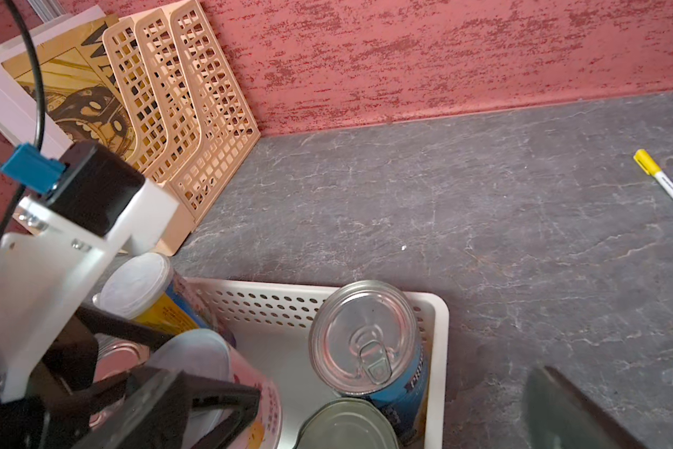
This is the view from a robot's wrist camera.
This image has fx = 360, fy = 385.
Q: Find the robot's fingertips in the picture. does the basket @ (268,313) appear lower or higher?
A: Higher
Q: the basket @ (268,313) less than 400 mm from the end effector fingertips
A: Yes
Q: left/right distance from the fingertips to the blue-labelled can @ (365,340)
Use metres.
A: 0.010 m to the right
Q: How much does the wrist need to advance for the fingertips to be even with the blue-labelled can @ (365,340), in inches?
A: 5.3 in
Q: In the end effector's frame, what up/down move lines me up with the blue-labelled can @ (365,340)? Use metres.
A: 0.133 m down
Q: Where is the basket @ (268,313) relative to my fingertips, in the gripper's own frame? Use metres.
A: 0.093 m to the left, 0.213 m down and 0.239 m forward
